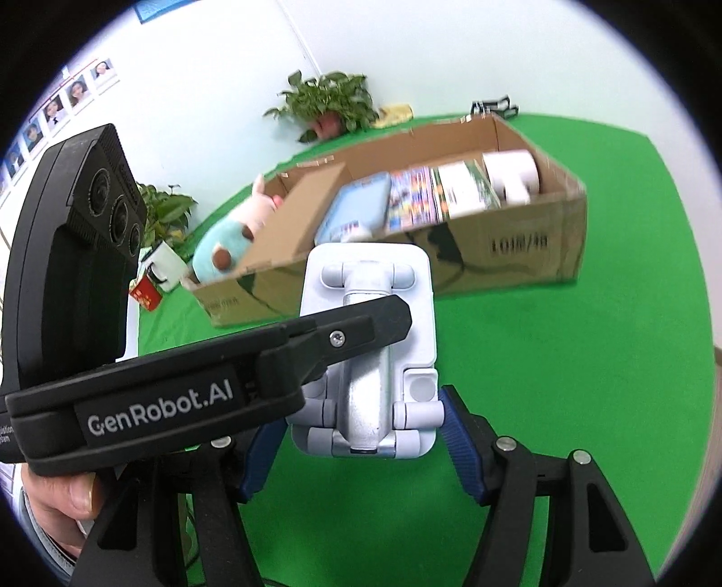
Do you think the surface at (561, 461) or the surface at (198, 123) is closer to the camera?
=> Looks like the surface at (561, 461).
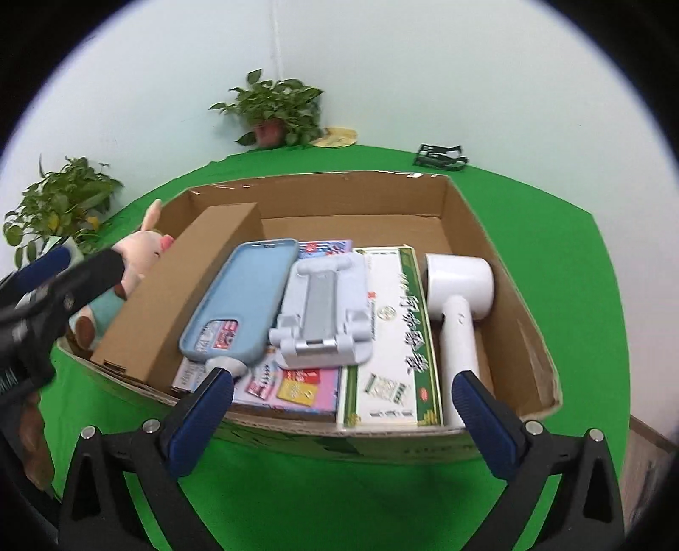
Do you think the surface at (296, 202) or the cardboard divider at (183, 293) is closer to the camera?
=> Looks like the cardboard divider at (183, 293).
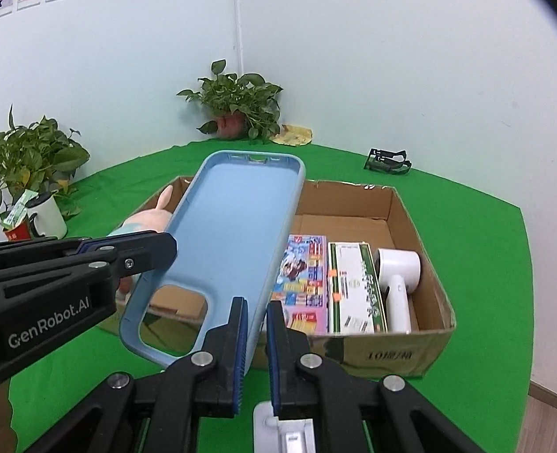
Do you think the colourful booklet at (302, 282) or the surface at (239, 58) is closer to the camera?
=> Looks like the colourful booklet at (302, 282).
